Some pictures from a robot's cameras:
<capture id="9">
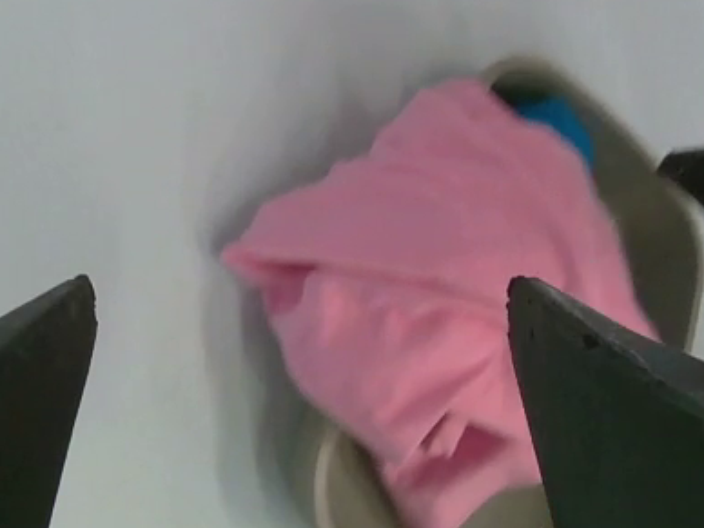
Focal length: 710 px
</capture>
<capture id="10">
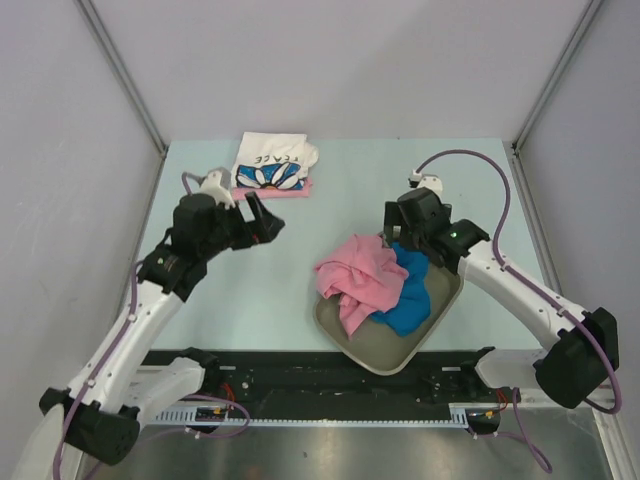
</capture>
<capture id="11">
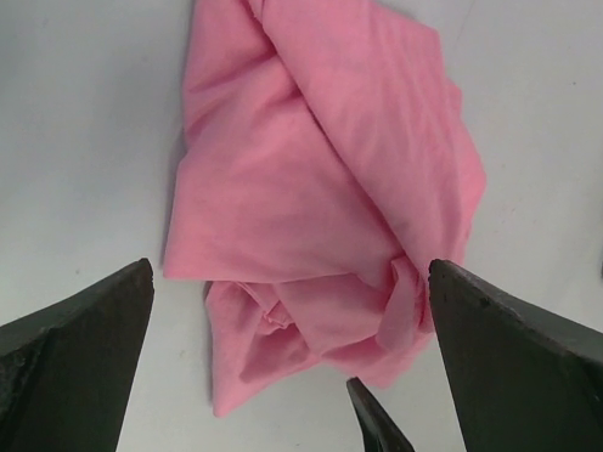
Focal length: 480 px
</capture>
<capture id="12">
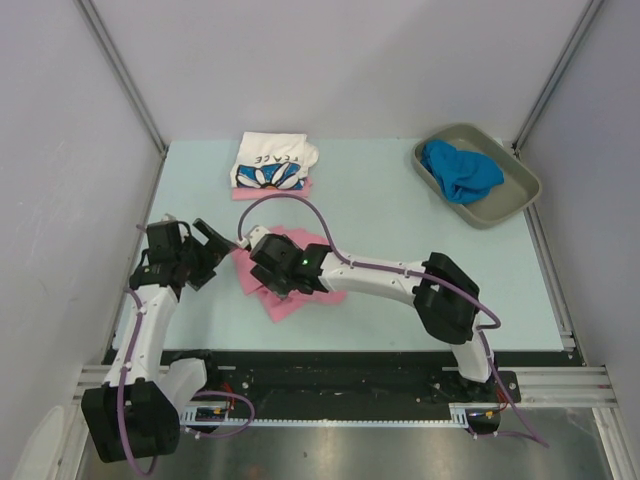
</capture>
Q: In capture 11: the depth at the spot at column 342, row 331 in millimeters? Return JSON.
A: {"estimate_mm": 308}
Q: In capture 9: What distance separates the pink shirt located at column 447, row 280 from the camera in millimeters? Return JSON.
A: {"estimate_mm": 355}
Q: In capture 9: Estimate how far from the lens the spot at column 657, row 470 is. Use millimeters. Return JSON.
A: {"estimate_mm": 92}
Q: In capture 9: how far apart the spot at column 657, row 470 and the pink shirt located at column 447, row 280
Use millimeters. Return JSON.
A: {"estimate_mm": 264}
